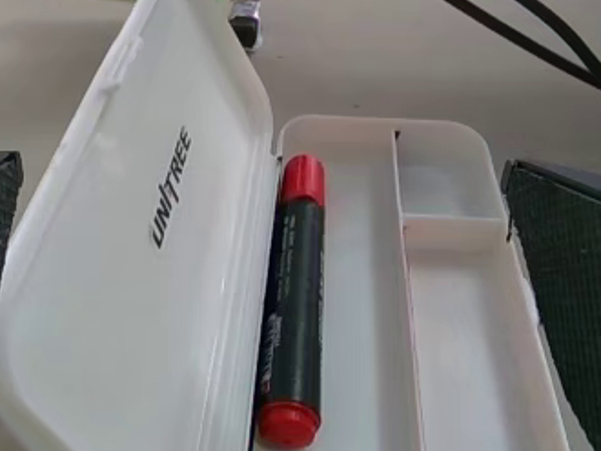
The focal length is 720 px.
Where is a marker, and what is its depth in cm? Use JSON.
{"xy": [286, 360], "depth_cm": 20.5}
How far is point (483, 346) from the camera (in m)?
0.220
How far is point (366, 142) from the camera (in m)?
0.293
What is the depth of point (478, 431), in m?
0.198
